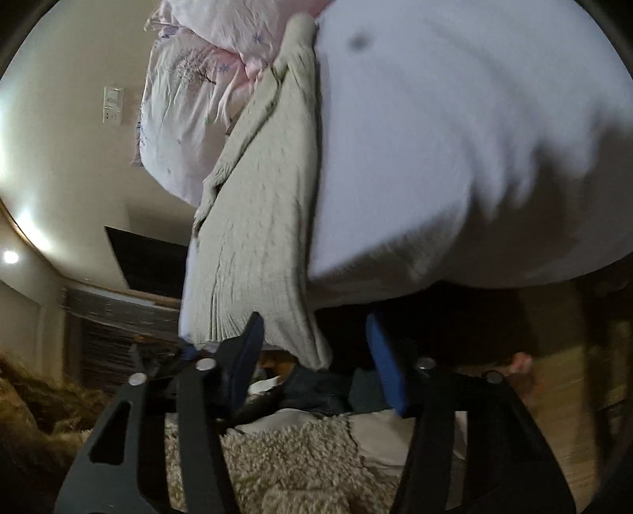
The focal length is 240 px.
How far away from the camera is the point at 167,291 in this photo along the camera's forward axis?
1821 mm

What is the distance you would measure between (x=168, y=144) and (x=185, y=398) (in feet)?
2.184

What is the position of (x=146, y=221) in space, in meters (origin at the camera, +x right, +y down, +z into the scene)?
(-0.943, -0.217, 1.122)

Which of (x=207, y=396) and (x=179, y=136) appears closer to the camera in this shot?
(x=207, y=396)

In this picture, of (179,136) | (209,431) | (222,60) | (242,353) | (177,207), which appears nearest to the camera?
(209,431)

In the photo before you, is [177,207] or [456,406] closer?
[456,406]

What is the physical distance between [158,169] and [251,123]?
571 millimetres

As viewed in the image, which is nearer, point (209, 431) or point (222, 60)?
point (209, 431)

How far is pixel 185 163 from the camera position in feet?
1.810

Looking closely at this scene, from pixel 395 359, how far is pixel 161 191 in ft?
3.878

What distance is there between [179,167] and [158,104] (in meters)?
0.204

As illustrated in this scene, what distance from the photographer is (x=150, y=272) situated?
145.9cm

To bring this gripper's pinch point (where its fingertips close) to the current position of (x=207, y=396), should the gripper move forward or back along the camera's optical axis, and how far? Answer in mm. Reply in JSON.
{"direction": "back", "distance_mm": 67}

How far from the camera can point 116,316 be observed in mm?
2744

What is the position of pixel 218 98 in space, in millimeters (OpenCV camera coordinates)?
(-199, -332, 391)

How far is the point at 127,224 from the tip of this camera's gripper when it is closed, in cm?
149.0

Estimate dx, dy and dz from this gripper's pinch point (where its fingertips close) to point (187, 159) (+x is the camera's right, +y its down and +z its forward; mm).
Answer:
(-335, -301, 407)

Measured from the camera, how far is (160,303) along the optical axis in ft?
9.822

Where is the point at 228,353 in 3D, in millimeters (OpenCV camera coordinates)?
(-33, 36, 85)

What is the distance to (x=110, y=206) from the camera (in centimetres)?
94.1

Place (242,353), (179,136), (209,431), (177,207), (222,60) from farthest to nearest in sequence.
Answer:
(177,207), (179,136), (222,60), (242,353), (209,431)

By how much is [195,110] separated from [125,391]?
546mm

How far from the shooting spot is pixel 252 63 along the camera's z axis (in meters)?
0.339

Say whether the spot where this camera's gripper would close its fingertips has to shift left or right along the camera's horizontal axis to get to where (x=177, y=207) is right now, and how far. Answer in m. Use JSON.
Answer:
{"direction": "left", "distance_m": 0.685}

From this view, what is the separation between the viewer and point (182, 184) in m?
0.633

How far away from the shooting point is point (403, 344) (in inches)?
3.39
